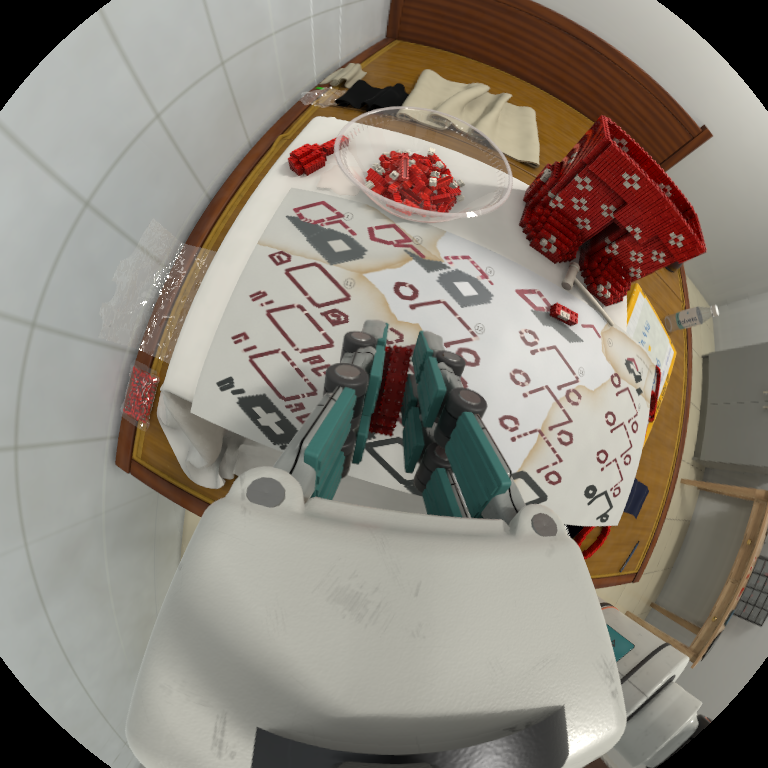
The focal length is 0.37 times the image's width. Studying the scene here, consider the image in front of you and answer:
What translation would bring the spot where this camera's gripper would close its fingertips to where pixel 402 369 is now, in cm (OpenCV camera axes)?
(0.5, -0.6, 1.4)

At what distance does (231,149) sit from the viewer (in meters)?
0.448

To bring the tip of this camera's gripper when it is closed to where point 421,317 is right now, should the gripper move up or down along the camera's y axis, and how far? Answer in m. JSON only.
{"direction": "up", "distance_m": 0.051}

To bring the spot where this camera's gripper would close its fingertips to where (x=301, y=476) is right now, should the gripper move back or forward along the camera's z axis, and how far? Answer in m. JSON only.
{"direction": "back", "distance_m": 0.087}

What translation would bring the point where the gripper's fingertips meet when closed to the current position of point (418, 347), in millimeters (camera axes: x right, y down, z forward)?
(13, -18, 2)

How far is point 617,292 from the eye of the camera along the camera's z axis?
0.227 metres

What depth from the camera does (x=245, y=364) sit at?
0.678ft

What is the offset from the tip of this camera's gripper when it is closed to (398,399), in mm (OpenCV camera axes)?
(3, 11, 14)

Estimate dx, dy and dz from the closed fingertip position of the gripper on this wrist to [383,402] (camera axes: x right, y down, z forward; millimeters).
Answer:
(-6, 13, 13)

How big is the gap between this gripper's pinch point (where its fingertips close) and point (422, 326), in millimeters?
90

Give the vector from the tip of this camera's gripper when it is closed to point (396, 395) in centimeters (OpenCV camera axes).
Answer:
(0.2, 0.9, 1.4)

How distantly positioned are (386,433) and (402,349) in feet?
0.170

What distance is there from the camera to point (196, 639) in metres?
0.021

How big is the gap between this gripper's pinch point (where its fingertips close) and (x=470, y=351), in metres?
0.104

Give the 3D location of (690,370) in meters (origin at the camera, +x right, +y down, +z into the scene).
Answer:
(1.138, -0.050, 0.607)

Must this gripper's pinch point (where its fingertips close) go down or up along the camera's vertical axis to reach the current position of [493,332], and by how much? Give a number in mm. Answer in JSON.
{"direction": "up", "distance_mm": 42}

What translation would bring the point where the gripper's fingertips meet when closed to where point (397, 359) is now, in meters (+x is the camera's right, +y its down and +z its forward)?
(0.002, -0.012, 0.014)

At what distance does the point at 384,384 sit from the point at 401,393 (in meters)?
0.013

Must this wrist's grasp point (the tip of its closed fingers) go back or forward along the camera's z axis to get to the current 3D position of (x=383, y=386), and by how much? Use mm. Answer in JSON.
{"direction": "forward", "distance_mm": 19}
